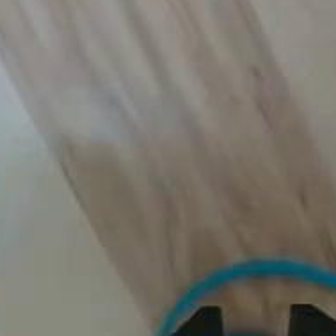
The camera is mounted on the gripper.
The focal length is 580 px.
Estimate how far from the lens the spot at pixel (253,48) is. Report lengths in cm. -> 10.6 cm from the camera.
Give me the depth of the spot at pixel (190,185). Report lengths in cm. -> About 11.1 cm from the camera.
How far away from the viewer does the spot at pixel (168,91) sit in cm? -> 10.9 cm.
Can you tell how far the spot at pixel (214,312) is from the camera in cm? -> Somewhere near 10.1 cm.
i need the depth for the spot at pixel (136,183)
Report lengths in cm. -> 11.3 cm from the camera.
